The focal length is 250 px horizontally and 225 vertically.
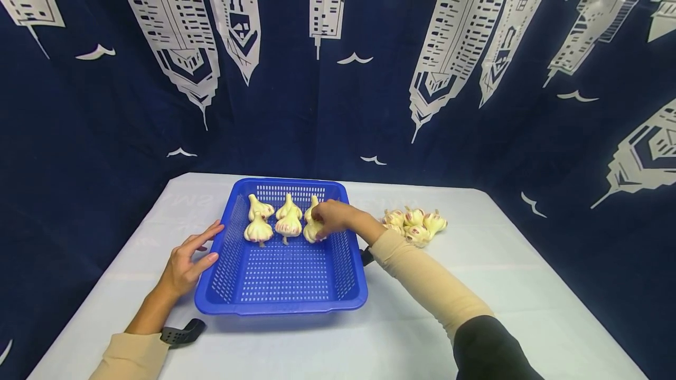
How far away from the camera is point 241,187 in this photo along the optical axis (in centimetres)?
58.6

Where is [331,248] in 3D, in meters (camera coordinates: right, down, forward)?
(0.000, 0.148, 0.584)

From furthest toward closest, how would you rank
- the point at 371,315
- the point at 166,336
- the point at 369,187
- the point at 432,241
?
the point at 369,187 → the point at 432,241 → the point at 371,315 → the point at 166,336

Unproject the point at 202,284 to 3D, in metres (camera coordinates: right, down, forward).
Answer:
(-0.195, 0.158, 0.382)

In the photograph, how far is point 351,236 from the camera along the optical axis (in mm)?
505

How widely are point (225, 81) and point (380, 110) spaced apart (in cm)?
38.1

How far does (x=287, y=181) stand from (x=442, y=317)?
0.44 meters

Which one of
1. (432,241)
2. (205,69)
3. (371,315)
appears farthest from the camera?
(432,241)

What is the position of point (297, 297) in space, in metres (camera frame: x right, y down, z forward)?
(-0.066, 0.231, 0.488)

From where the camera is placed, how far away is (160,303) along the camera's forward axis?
0.39 m

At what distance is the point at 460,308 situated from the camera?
1.075ft

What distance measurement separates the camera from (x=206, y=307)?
362 millimetres

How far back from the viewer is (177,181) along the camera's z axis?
2.419 ft

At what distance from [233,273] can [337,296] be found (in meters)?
0.21

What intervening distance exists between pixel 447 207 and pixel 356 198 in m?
0.28

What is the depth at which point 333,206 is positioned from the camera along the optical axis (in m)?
0.50

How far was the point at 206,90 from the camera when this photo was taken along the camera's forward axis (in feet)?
1.94

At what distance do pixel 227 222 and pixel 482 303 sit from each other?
451 mm

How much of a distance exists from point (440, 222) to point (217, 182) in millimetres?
652

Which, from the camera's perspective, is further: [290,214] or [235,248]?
[290,214]

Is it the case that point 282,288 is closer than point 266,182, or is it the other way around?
point 282,288

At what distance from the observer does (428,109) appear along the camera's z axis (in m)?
0.66
